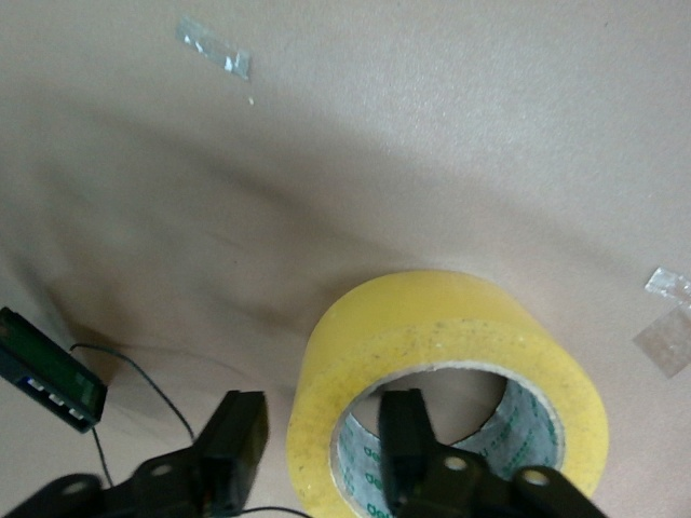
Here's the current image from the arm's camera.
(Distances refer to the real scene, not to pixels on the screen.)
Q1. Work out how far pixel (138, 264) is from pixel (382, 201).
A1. 10.4 centimeters.

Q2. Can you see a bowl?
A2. Nope.

